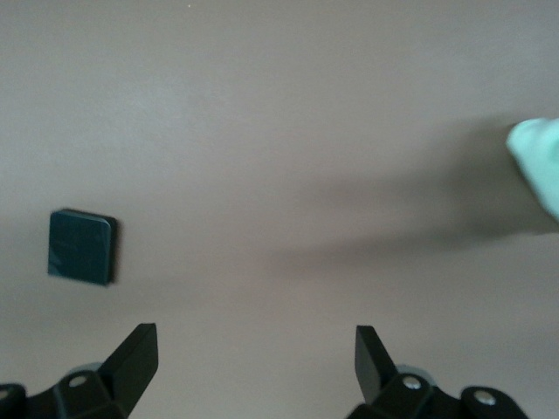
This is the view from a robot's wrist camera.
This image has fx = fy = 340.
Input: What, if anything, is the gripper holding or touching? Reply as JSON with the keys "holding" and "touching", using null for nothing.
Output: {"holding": null, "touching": null}
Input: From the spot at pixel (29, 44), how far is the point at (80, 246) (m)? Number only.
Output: 0.229
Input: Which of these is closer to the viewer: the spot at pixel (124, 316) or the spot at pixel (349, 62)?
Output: spot at pixel (349, 62)
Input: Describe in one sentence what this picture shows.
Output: Two black gripper fingers reach in from the bottom edge over a plain light grey surface, with a small dark, roughly square object at left and part of a pale mint-green object casting a shadow at the right edge.
